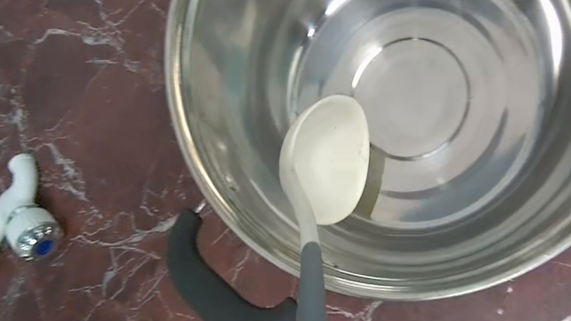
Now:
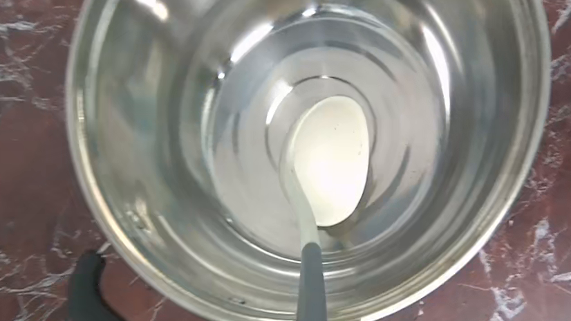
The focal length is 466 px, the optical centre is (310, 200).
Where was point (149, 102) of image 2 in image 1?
[241, 58]
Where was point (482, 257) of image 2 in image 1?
out of view
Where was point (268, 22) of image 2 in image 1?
out of view
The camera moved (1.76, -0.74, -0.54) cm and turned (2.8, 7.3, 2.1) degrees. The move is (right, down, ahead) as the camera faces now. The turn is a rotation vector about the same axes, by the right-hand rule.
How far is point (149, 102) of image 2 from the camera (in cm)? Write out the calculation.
In image 1: (241, 58)
Lens distortion: small, but non-square pixels can throw off triangulation
Depth ≈ 30.8 cm
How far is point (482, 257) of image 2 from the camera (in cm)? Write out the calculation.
In image 1: out of view, so can't triangulate
Depth ≈ 33.5 cm
